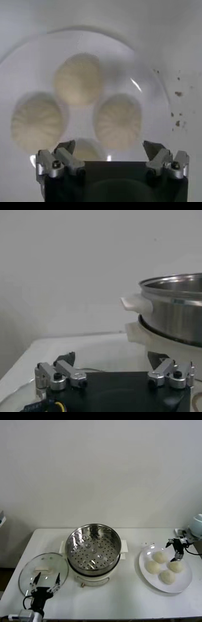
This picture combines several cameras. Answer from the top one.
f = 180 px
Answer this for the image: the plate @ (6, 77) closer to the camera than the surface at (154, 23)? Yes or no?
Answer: yes
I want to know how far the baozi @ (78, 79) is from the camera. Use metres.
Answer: 0.304m
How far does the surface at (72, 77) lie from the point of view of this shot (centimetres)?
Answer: 30.2cm
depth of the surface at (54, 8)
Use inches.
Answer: 12.4in
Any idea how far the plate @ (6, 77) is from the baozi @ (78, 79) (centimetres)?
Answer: 11.0cm
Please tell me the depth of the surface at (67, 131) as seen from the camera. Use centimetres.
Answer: 29.9cm
